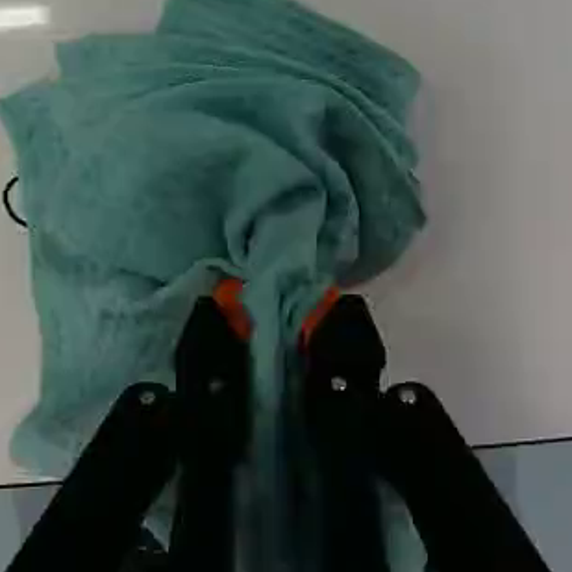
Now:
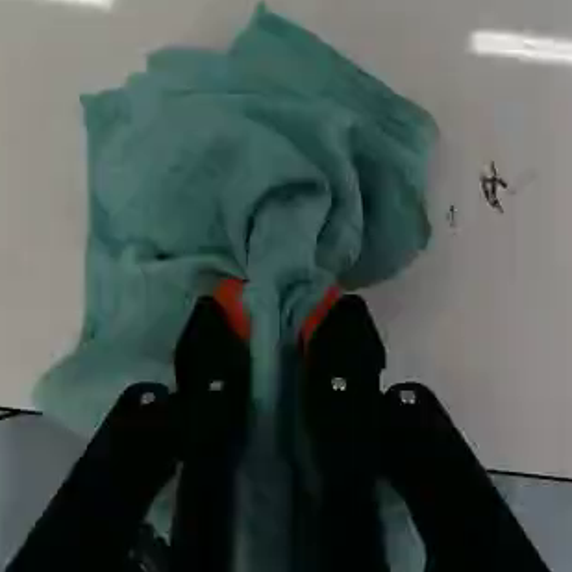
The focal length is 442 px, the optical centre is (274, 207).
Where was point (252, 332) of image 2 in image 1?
moved
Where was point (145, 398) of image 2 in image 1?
on the gripper
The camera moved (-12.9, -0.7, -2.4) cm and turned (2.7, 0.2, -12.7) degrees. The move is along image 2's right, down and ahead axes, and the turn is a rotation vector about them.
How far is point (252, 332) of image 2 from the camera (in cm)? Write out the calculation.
Same point in image 1: it moved, so can't triangulate
Depth by eye ≈ 12.1 cm
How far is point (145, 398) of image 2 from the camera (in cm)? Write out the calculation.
Same point in image 1: it moves with the camera, so can't triangulate
Depth by eye ≈ 12.2 cm
